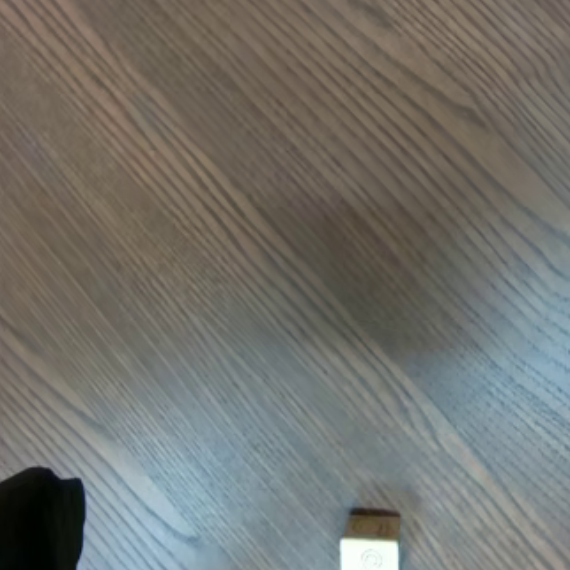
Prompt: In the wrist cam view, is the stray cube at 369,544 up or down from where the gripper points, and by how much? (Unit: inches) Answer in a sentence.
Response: Aligning the fingers with the stray cube at 369,544, as seen in the wrist camera, takes a vertical move of 6.9 in down.

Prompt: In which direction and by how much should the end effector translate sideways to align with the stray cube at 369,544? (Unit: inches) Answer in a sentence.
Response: The horizontal offset in the image from the tool tip to the stray cube at 369,544 is 0.5 in to the right.

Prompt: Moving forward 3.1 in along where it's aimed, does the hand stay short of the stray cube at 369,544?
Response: yes

